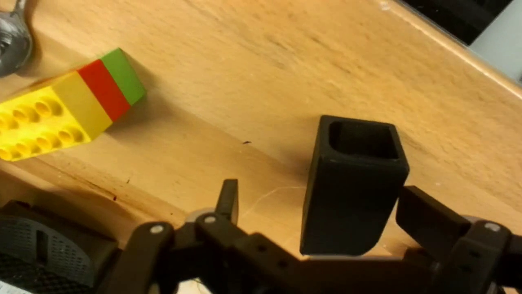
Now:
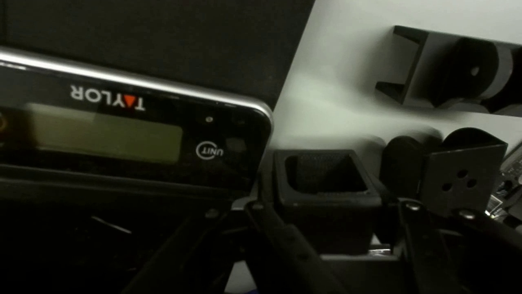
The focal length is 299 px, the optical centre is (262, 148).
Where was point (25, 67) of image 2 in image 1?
out of view
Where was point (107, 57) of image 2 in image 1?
out of view
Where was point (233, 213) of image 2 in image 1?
on the gripper
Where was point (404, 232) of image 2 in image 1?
on the gripper
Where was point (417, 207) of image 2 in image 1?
on the gripper
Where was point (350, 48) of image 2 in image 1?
out of view
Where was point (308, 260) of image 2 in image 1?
on the gripper
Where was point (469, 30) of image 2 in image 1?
out of view
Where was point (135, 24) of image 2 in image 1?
out of view
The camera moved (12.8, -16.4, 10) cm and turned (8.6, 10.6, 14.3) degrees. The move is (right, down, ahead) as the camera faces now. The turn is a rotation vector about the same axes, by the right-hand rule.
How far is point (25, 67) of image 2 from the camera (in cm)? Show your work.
In image 1: out of view, so can't triangulate
Depth by eye ≈ 11.5 cm
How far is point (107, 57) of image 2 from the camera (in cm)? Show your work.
In image 1: out of view, so can't triangulate
Depth by eye ≈ 12.4 cm
